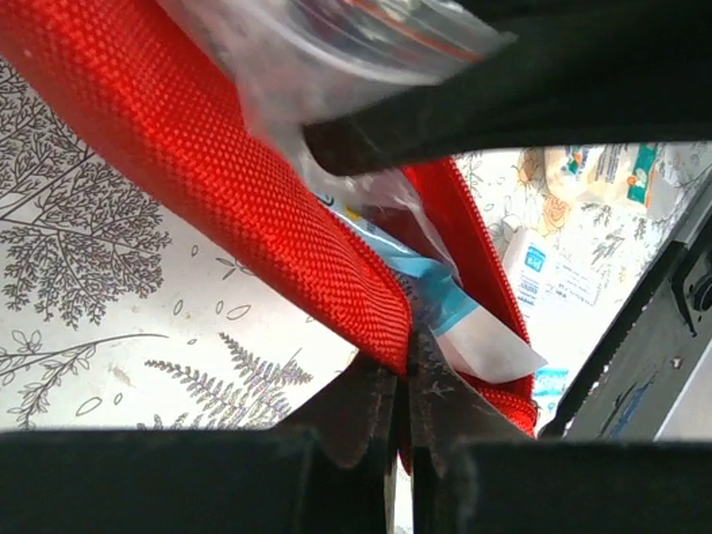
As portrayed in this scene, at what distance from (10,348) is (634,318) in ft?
1.252

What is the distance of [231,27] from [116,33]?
0.053ft

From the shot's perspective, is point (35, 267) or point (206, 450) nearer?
point (206, 450)

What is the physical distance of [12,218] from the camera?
183 mm

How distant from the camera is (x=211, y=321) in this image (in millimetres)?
226

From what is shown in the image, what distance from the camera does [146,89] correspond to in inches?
3.31

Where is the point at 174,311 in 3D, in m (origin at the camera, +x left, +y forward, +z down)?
(0.065, 0.217, 0.016)

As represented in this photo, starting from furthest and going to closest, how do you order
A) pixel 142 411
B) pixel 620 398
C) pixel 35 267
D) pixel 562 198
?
pixel 620 398, pixel 562 198, pixel 142 411, pixel 35 267

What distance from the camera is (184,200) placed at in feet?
0.297

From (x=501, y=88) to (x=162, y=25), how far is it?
5.1 cm

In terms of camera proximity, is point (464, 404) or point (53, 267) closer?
point (464, 404)

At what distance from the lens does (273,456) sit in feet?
0.113

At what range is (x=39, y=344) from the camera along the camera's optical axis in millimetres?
195

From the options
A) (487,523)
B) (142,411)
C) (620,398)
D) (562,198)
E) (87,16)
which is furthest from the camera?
(620,398)

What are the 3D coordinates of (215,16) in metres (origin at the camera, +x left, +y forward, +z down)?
(0.021, 0.088, -0.037)

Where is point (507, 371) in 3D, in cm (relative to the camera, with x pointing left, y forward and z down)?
(-4.0, 14.9, 2.7)

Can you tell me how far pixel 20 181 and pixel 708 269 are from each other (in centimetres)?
46.7

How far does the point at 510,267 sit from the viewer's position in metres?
0.294

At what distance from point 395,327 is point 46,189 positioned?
12.9 centimetres

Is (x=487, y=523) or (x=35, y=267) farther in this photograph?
(x=35, y=267)

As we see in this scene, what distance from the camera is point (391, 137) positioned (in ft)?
0.316

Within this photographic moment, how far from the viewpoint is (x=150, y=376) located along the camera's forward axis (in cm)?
21.7

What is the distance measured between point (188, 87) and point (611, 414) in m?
0.417
